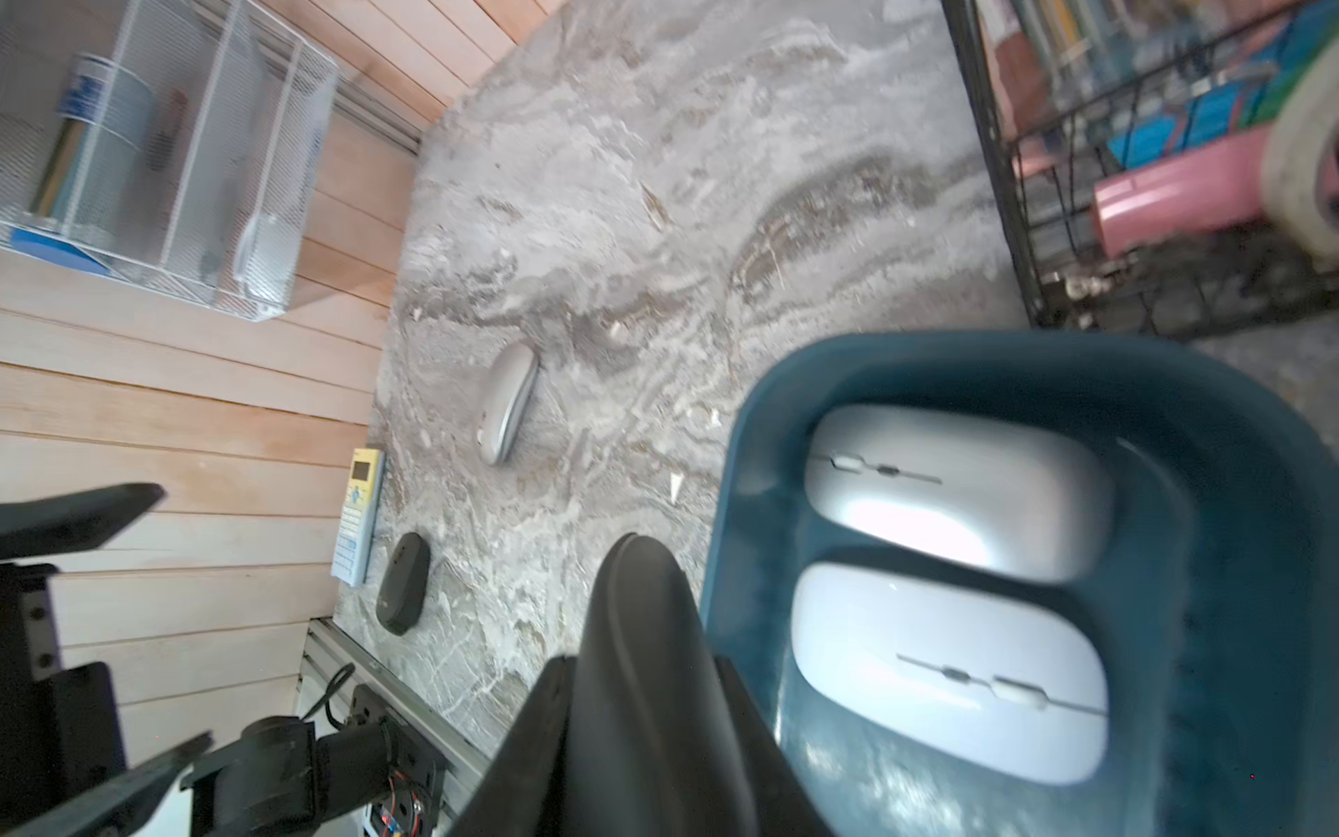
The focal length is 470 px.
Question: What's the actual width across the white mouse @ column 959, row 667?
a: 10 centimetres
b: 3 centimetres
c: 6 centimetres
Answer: c: 6 centimetres

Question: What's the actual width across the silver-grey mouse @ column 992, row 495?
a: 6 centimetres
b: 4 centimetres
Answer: a: 6 centimetres

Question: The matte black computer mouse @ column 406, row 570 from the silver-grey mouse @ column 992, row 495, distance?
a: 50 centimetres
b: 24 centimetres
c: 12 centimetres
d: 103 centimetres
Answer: a: 50 centimetres

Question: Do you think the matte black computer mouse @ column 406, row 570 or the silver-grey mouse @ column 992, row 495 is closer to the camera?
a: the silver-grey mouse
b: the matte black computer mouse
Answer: a: the silver-grey mouse

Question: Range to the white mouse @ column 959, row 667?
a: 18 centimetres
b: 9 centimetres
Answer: a: 18 centimetres

